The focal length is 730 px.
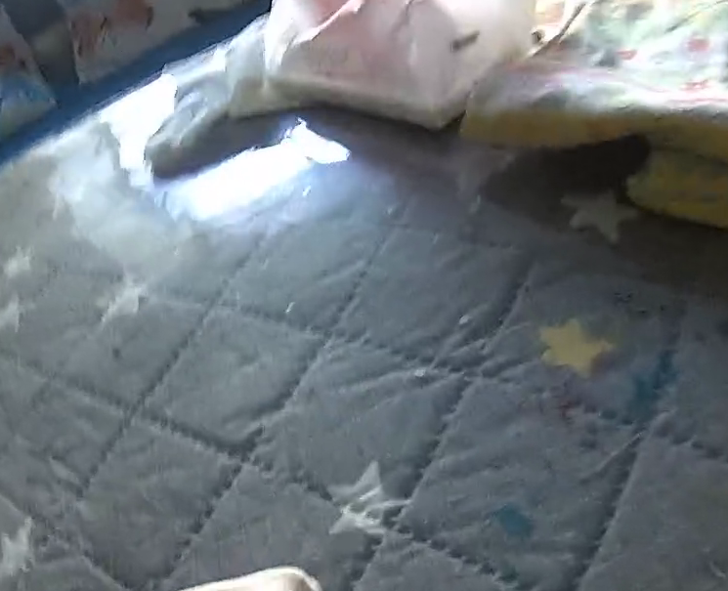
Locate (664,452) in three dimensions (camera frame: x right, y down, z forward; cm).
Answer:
(8.0, 3.7, 17.7)

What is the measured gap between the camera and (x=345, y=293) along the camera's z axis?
0.841ft

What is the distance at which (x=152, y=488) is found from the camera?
0.221 metres

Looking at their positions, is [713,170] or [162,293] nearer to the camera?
[713,170]

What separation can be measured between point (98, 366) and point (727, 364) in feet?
0.746

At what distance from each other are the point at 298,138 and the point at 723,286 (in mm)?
208

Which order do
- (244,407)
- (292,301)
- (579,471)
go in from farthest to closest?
(292,301), (244,407), (579,471)

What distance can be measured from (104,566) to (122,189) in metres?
0.224

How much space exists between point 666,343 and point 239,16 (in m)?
1.433

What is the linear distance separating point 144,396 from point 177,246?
3.30 inches

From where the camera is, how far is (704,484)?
167 millimetres

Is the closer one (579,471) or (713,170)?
(579,471)

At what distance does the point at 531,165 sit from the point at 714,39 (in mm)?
94

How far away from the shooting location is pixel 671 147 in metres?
0.221

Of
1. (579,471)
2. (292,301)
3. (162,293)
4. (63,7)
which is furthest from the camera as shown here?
(63,7)

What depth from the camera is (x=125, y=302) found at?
0.299 meters

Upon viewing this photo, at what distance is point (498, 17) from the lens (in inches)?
11.62

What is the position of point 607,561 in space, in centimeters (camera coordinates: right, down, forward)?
(6.1, 6.1, 16.2)

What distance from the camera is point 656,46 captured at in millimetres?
267

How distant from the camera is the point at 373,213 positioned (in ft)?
0.927

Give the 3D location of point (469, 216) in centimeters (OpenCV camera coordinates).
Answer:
(3.9, -3.0, 26.3)

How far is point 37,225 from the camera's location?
0.384 m
